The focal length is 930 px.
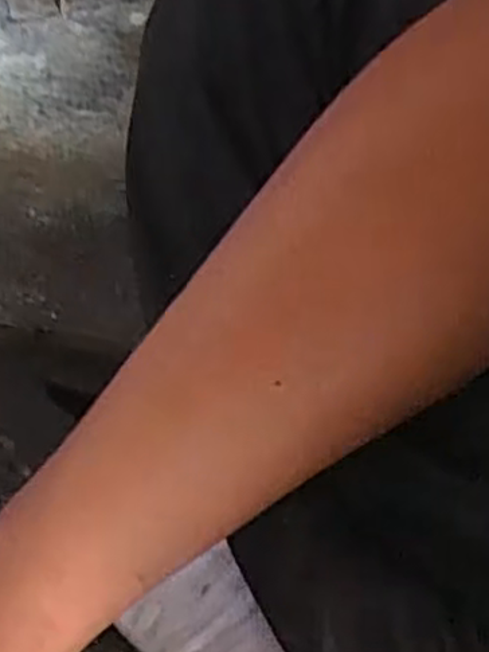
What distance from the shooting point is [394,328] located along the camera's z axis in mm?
252

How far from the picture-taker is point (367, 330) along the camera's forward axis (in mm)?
251

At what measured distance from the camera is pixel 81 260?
0.52 m

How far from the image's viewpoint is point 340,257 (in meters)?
0.25

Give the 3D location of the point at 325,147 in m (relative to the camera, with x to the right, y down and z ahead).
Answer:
(0.022, -0.049, 0.270)

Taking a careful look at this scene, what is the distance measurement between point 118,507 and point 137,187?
0.440 feet

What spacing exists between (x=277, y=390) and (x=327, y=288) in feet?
0.10

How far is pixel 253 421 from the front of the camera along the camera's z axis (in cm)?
25.6

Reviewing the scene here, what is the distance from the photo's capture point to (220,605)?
1.134 ft

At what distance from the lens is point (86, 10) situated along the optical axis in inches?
23.34

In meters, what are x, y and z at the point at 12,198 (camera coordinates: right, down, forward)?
(-0.132, -0.072, 0.531)

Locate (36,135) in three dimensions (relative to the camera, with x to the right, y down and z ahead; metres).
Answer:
(-0.122, -0.111, 0.550)

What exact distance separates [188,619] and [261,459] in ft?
0.38

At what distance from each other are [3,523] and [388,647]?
0.13 m

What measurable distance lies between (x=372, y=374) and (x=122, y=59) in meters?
0.38

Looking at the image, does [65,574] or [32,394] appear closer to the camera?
[65,574]

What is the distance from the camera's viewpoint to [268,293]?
10.08 inches

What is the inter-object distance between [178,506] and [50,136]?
1.142 ft

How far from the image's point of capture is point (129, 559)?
254mm
